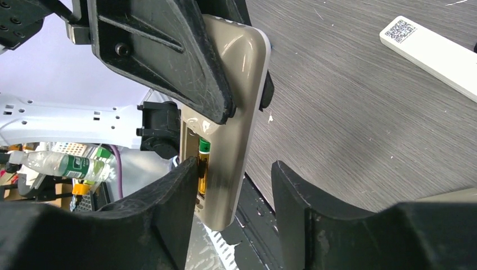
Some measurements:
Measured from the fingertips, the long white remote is 29.8cm away.
